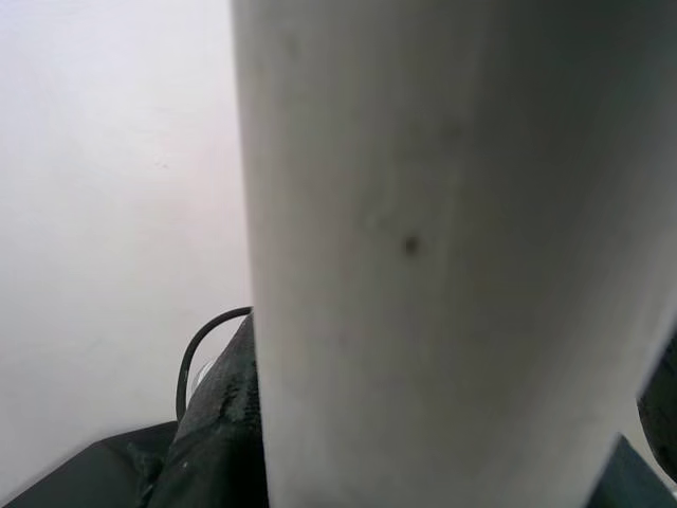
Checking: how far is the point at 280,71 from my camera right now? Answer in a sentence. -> The point at 280,71 sits 8.0 cm from the camera.
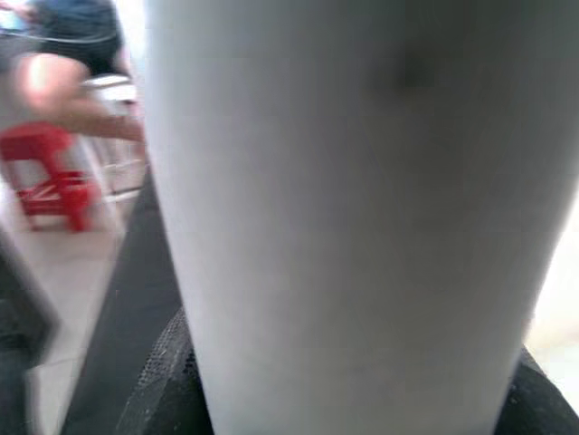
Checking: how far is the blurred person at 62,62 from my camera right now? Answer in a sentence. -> The blurred person at 62,62 sits 90.1 cm from the camera.
